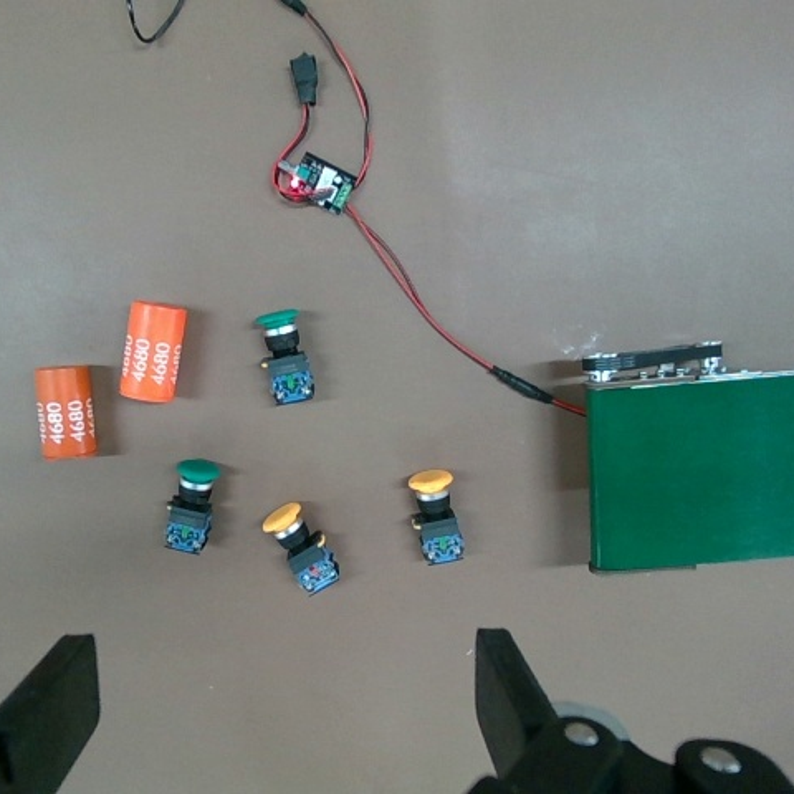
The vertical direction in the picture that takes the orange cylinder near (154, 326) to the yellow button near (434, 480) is down.
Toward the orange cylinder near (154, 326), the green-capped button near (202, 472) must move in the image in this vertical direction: up.
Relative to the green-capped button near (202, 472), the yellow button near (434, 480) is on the right in the image.
